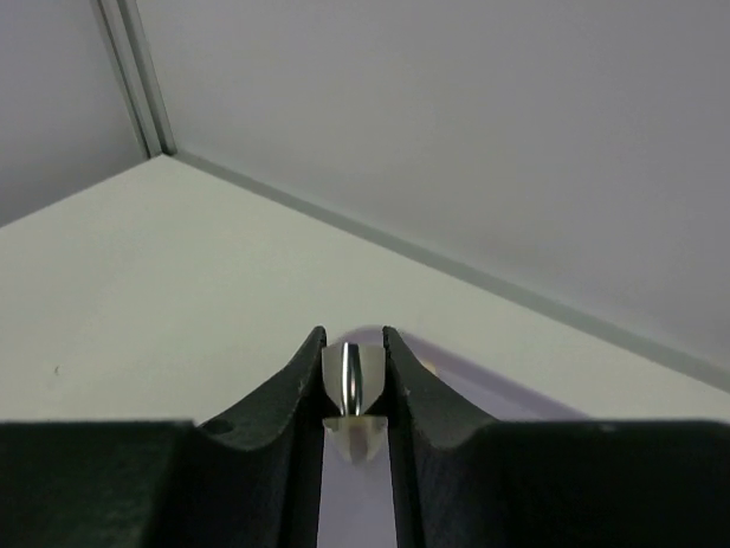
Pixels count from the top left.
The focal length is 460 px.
**Question:** Looking at this photo, what's the depth of the spot at pixel column 245, row 316 (centimeters)? Return JSON.
**Answer:** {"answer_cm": 32.7}

**Question:** As seen in the photo, which lies farther from the camera: the spot at pixel column 243, row 69 or the spot at pixel column 579, row 188? Return JSON.
**Answer:** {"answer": "spot at pixel column 243, row 69"}

**Question:** Range to the spot at pixel column 289, row 192 (centimeters)? Return JSON.
**Answer:** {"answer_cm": 47.8}

**Question:** Who's farther from the camera here, the spot at pixel column 704, row 237 or the spot at pixel column 322, row 418? Return JSON.
**Answer:** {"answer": "spot at pixel column 704, row 237"}

**Question:** How distant is the spot at pixel column 243, row 69 from the spot at pixel column 322, row 418 (centimeters)? Return JSON.
**Answer:** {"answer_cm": 39.0}

**Question:** What distance is the spot at pixel column 489, row 369 from the camera at (centimeters)? Return JSON.
**Answer:** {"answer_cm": 28.2}

**Question:** how far away is the spot at pixel column 579, row 188 from the spot at pixel column 245, row 316
Report lengths in centimeters. Return JSON.
**Answer:** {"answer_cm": 24.4}

**Question:** dist the spot at pixel column 704, row 237 to the spot at pixel column 289, row 192 (centimeters)? Return JSON.
**Answer:** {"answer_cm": 35.3}

